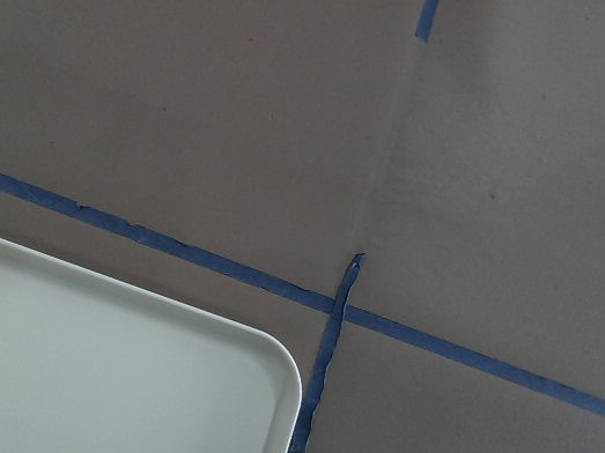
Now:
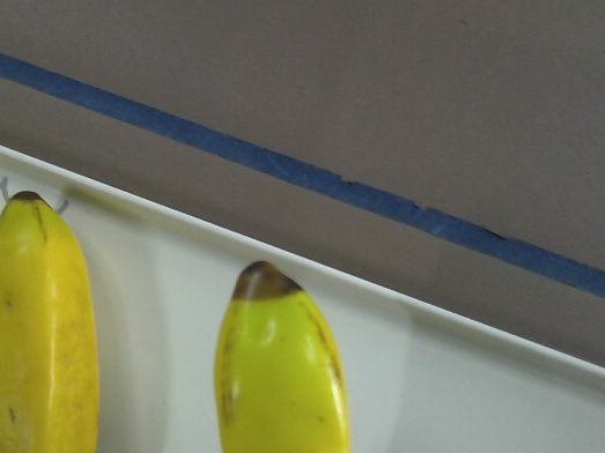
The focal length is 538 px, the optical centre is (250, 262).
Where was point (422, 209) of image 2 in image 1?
[132, 225]
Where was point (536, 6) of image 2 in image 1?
[208, 102]
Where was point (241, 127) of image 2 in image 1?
[4, 166]
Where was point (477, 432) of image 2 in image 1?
[164, 376]
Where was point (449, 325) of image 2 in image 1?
[146, 301]
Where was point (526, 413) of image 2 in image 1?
[198, 360]
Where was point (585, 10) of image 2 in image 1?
[238, 107]
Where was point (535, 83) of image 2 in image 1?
[206, 149]
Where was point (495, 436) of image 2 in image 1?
[177, 377]
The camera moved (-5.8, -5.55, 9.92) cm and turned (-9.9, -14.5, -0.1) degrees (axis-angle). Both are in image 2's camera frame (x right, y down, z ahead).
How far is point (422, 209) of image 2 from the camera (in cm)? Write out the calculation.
In image 1: (132, 225)
Lens distortion: small
With the camera's turn undone = (132, 225) rotated by (9.9, 14.5, 0.1) degrees = (269, 131)
Shift in x = 269 - 422 = -153 px
Pixels from centre = 269 - 250 = 19 px
Depth = (focal length * move right - pixels from centre * move ahead) / shift = (538 * (-5.8) - 19 * 9.92) / (-153) = (-3120.4 - 188.48) / (-153) = -3308.88 / (-153) = 21.6 cm
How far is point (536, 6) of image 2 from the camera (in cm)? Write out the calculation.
In image 1: (208, 102)
Lens distortion: small
With the camera's turn undone = (208, 102) rotated by (9.9, 14.5, 0.1) degrees = (348, -9)
Shift in x = 348 - 536 = -188 px
Pixels from centre = 348 - 250 = 98 px
Depth = (focal length * move right - pixels from centre * move ahead) / shift = (538 * (-5.8) - 98 * 9.92) / (-188) = (-3120.4 - 972.16) / (-188) = -4092.56 / (-188) = 21.8 cm
